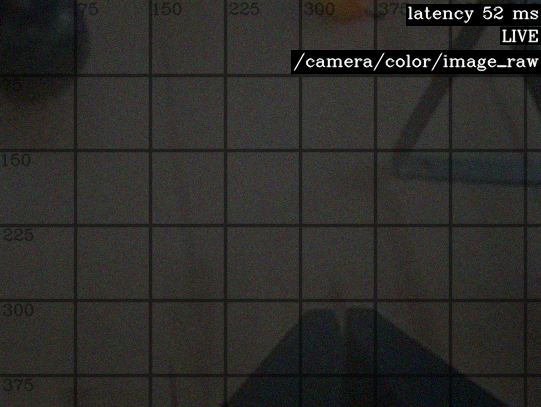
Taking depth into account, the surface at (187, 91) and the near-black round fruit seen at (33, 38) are 9.1 centimetres apart.
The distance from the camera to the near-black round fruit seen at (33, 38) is 38.7 centimetres.
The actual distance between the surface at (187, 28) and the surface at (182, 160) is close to 10.4 centimetres.
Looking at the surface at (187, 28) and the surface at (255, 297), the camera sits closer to the surface at (255, 297).
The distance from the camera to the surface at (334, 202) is 42.2 centimetres.
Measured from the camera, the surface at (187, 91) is 44.5 centimetres away.
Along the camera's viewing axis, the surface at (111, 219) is 38.2 centimetres out.
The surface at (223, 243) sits 38.9 centimetres from the camera.
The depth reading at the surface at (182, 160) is 41.4 centimetres.
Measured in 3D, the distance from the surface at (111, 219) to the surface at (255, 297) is 7.8 centimetres.
